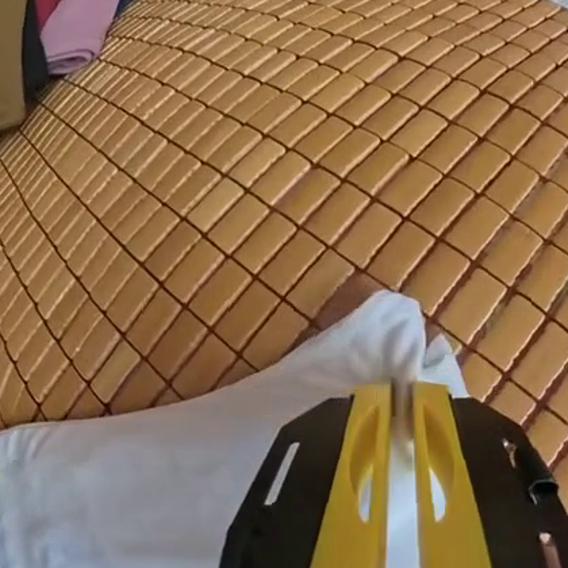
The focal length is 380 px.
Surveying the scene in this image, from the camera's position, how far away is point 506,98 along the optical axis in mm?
243

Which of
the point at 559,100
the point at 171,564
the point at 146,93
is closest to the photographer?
the point at 171,564

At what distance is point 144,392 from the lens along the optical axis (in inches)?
8.96

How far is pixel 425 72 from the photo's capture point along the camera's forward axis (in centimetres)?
27.3

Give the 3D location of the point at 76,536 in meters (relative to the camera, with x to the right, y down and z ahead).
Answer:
(-0.145, 0.143, 0.197)

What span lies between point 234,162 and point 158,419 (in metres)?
0.18

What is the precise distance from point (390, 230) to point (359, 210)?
0.02 m

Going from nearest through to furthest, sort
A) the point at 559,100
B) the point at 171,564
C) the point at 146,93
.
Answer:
the point at 171,564 → the point at 559,100 → the point at 146,93

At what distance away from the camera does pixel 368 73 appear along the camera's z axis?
28.6cm

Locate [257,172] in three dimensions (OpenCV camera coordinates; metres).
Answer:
(-0.020, -0.077, 0.269)

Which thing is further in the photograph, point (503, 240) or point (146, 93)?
point (146, 93)

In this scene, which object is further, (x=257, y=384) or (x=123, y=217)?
(x=123, y=217)

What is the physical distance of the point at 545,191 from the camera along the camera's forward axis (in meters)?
0.20

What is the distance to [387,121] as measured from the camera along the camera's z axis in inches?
10.16

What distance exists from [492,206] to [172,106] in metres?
0.28

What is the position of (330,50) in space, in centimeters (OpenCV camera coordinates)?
(2.6, -20.5, 31.2)

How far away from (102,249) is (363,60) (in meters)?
0.25

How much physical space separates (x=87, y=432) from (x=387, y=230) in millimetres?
224

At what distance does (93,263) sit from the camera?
285 millimetres

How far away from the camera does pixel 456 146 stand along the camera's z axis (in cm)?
23.4

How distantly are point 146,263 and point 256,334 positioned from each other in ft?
0.34

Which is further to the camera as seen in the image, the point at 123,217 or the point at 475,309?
the point at 123,217

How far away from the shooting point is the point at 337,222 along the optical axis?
233 mm
